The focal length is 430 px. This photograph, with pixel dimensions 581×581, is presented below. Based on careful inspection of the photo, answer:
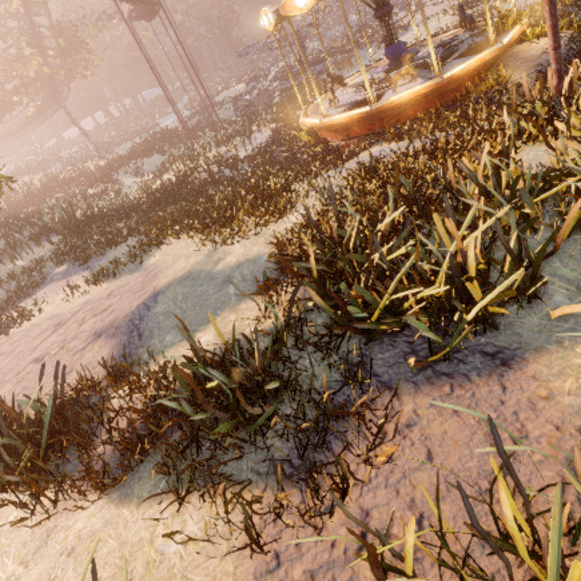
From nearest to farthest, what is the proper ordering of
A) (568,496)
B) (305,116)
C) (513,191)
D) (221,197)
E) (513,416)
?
(568,496)
(513,416)
(513,191)
(221,197)
(305,116)

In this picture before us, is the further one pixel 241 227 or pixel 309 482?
pixel 241 227

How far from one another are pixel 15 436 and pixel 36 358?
376cm

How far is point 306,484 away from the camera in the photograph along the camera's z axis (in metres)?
3.93

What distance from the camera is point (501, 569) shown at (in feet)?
9.46

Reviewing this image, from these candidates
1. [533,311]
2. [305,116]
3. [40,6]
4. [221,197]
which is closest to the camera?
[533,311]

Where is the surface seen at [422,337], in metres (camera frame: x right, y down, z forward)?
(1.44, 0.51, 4.80)

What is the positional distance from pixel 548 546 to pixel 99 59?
172ft

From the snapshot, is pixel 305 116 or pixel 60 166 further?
pixel 60 166

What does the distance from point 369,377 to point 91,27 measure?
45333 millimetres

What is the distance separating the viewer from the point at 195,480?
4.49m

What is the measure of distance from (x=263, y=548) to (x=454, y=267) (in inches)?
124

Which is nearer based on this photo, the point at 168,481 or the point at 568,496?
the point at 568,496

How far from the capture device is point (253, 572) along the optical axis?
3.49m

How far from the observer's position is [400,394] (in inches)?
170

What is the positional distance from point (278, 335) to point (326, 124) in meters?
11.1

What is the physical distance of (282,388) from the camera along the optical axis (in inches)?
199

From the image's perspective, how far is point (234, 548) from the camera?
3717 mm

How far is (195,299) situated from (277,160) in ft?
37.4

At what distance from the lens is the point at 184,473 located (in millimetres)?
4620

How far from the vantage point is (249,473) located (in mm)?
4280

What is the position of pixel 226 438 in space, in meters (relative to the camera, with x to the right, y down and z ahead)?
(-0.68, 1.54, 4.45)

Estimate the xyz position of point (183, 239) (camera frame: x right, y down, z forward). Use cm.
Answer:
(-283, -134, 1105)
